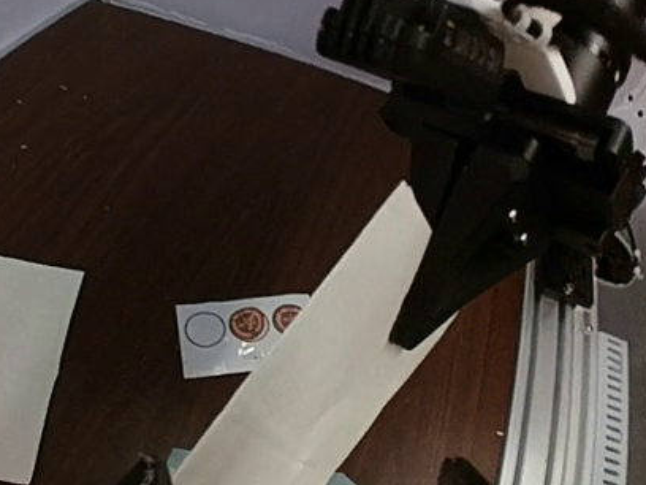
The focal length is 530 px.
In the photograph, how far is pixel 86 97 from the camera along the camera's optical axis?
1.875 feet

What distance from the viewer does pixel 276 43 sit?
72.4cm

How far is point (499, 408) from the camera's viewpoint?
0.43 metres

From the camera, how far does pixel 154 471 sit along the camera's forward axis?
0.09m

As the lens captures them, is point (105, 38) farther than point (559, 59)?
Yes

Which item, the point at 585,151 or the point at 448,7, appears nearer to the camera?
the point at 448,7

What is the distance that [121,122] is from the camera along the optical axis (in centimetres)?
55.4

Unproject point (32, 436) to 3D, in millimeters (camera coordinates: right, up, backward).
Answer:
(-206, -142, -328)

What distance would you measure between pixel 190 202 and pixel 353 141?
0.690ft

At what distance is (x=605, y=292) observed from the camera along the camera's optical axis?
53.3cm

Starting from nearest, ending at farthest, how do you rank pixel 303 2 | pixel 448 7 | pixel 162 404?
pixel 448 7
pixel 162 404
pixel 303 2

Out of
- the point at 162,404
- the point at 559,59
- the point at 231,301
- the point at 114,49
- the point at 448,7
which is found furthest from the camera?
the point at 114,49

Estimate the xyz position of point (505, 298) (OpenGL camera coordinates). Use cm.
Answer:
(18.0, -5.7, -50.5)

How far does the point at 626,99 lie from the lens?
434mm

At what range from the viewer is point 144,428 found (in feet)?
1.17

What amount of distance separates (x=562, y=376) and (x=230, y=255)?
328mm

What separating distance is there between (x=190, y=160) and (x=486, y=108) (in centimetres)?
40.8

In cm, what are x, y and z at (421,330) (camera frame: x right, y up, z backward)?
(3.7, -3.3, -19.7)

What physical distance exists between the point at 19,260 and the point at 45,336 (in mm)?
85

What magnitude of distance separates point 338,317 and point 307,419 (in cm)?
3.8

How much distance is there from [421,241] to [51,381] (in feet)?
1.02

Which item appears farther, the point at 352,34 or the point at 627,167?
the point at 627,167

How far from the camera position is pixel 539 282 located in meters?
0.52
